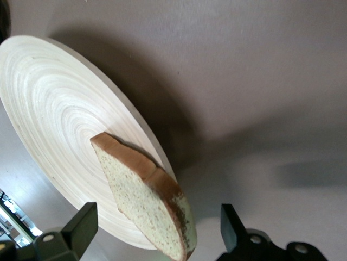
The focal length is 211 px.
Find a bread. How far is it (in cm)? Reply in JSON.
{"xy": [146, 203], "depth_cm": 18.6}
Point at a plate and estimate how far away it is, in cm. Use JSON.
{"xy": [48, 119], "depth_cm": 29.1}
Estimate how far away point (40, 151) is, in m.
0.337
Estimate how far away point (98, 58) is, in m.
0.210
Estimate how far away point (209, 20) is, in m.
0.138
